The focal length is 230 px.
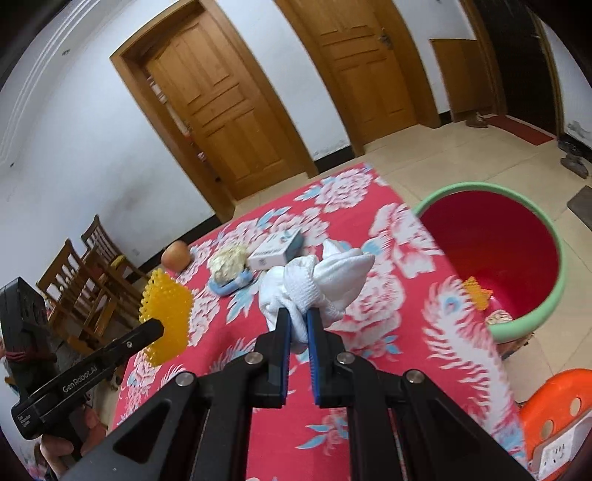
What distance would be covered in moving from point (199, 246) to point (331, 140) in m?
1.580

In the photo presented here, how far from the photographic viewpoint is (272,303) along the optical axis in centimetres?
12.4

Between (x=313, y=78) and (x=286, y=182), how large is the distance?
3.250 ft

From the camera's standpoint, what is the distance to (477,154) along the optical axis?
1.093 meters

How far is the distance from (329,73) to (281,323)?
74.38 inches

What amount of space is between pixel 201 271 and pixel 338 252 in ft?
1.204

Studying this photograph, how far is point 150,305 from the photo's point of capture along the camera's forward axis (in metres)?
0.171

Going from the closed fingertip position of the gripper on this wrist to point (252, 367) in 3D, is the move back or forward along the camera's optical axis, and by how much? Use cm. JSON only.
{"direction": "back", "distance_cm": 5.8}

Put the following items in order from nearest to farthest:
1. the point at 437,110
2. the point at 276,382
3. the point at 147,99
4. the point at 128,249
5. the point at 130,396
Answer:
1. the point at 276,382
2. the point at 130,396
3. the point at 147,99
4. the point at 437,110
5. the point at 128,249

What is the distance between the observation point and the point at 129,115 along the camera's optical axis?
1222 mm

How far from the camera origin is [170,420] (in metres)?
0.042

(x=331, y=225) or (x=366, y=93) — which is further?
(x=366, y=93)

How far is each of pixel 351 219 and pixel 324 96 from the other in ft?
5.344

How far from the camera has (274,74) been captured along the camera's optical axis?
127.9 centimetres

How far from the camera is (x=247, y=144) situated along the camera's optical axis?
73.05 inches

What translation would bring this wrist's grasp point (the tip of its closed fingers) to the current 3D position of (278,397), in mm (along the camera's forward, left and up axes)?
(-66, 7, -9)

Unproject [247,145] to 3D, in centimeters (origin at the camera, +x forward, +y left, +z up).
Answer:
(186.6, 45.0, 101.5)

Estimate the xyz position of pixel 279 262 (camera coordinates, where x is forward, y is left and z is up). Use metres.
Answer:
(0.261, 0.020, -0.006)

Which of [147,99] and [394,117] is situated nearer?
[147,99]

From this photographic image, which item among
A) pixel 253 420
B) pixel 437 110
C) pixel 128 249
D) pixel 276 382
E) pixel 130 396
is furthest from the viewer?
pixel 128 249

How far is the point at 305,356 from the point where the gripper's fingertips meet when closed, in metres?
0.098

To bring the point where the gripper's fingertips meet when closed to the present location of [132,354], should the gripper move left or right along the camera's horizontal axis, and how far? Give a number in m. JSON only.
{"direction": "left", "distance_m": 0.133}

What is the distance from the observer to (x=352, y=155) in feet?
5.806

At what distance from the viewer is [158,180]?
1.660m

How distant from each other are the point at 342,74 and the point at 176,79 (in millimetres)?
1489

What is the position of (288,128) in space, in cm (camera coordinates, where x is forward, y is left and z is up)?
(158.5, 6.8, 101.2)

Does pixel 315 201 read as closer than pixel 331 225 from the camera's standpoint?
No
